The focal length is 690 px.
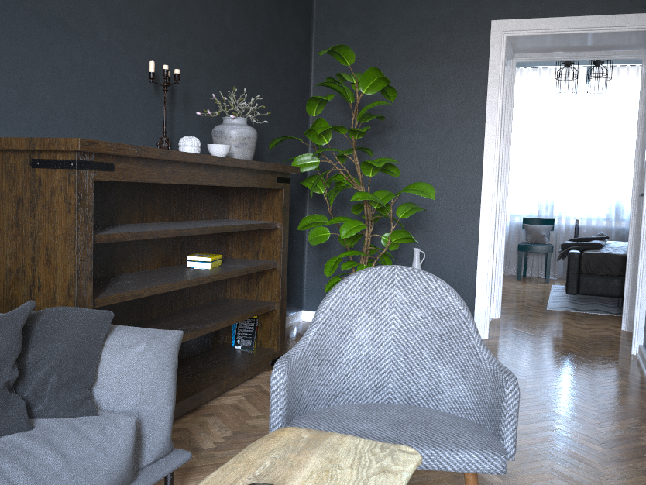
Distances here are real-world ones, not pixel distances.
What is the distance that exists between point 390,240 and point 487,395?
89.9 inches

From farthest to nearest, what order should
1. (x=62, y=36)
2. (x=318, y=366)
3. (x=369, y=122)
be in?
(x=369, y=122), (x=62, y=36), (x=318, y=366)

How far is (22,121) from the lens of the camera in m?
2.62

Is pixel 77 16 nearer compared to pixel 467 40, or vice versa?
pixel 77 16

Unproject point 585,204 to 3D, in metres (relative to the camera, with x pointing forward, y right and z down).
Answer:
(8.99, 3.45, -0.49)

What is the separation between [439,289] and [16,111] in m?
1.71

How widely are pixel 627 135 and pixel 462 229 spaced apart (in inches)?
192

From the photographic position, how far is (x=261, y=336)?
4101 millimetres

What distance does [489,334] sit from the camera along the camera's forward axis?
5201 mm

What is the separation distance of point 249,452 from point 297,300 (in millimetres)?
4138

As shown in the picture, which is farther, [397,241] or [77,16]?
[397,241]

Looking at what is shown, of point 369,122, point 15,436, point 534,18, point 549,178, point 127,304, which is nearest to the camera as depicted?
point 15,436

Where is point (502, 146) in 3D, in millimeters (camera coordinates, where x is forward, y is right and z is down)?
(5734, 1495, -803)

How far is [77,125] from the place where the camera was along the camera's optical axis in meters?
2.90

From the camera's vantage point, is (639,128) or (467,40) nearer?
(467,40)

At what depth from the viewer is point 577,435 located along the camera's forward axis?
3010 mm

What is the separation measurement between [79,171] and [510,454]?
1610 millimetres

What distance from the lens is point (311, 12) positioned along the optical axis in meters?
5.32

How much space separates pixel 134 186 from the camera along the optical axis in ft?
10.6

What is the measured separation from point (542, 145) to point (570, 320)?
12.4 ft

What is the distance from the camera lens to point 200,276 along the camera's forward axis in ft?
10.4

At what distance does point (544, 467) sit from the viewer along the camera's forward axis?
103 inches

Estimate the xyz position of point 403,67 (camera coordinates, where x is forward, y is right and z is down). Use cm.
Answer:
(513, 60, -130)
